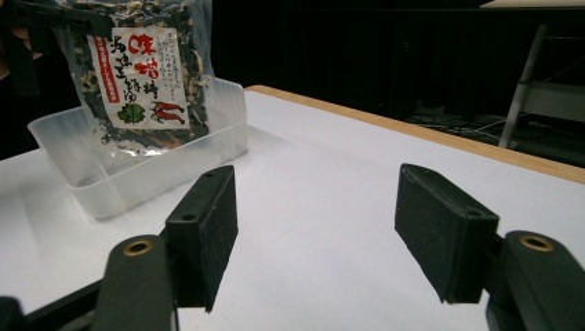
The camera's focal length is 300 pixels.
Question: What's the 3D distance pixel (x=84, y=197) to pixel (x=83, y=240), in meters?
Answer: 0.044 meters

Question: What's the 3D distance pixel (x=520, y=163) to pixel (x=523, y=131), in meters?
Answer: 1.701 meters

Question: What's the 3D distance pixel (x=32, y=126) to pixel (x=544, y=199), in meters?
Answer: 0.562 meters

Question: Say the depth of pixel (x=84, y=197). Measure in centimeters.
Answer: 30.7 centimeters

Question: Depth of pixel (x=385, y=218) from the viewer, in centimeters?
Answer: 29.7 centimeters

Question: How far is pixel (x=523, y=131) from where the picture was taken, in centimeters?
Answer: 170.2 centimeters

